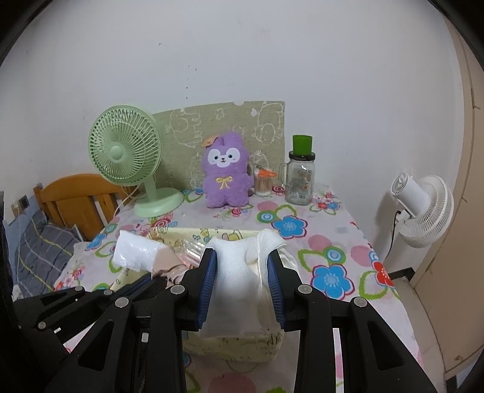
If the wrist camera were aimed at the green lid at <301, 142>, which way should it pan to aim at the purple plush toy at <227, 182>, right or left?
Left
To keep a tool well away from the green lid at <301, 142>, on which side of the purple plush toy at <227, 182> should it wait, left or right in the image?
Left
